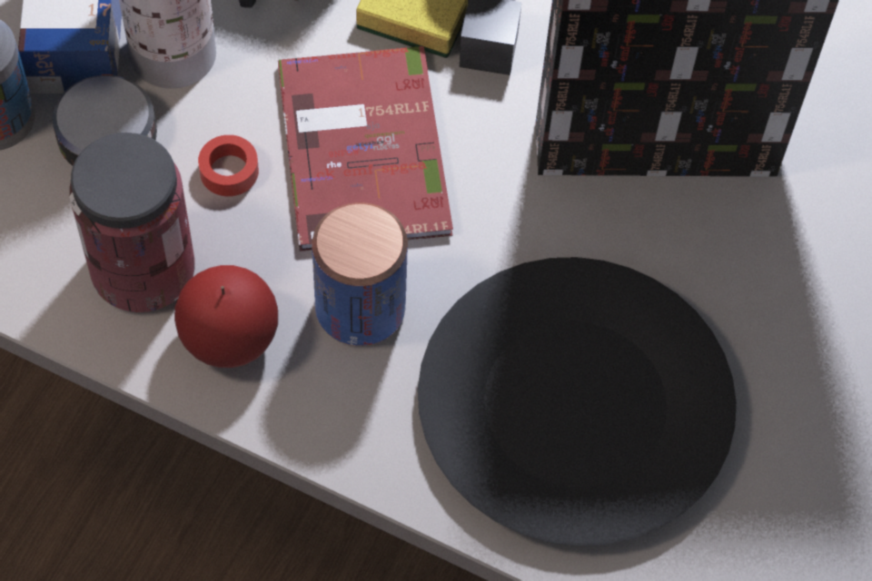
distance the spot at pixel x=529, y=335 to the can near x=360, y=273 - 0.6 ft
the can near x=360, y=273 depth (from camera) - 4.8 ft
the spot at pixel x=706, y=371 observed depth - 5.0 ft
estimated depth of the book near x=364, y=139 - 5.3 ft
